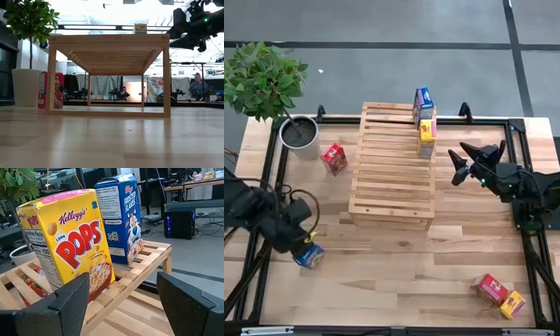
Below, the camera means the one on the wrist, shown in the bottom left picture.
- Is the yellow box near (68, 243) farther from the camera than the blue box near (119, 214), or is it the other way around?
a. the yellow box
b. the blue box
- b
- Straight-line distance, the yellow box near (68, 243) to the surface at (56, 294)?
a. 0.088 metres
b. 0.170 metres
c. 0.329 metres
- a
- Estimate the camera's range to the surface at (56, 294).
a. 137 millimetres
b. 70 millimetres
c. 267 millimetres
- b
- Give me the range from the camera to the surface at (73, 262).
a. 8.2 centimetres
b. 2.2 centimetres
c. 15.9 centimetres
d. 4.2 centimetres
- c
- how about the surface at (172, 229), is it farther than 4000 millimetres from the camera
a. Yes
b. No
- b
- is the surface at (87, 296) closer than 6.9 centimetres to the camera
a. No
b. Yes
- a
